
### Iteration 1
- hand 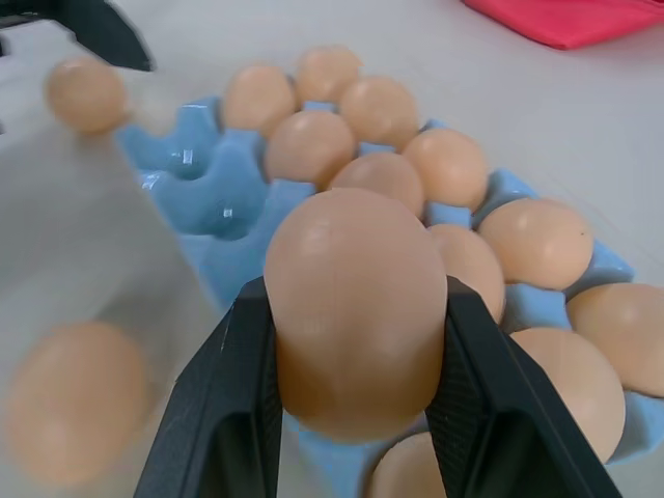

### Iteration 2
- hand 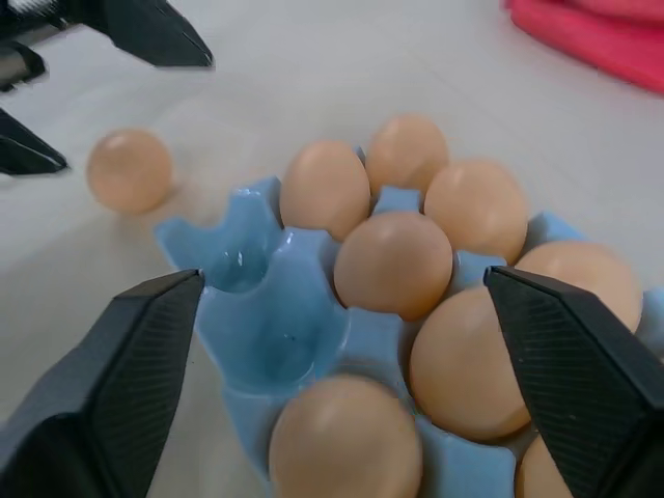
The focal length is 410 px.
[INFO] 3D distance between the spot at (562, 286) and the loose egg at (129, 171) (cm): 20.2
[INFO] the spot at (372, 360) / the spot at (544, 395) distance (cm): 6.1
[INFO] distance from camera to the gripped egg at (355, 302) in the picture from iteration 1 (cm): 6.8
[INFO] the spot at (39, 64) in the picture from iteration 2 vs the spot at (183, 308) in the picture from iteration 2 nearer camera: spot at (183, 308) in the picture from iteration 2
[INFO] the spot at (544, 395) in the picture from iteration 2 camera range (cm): 7.7
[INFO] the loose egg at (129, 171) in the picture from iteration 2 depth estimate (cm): 20.9
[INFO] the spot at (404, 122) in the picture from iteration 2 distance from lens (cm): 20.4
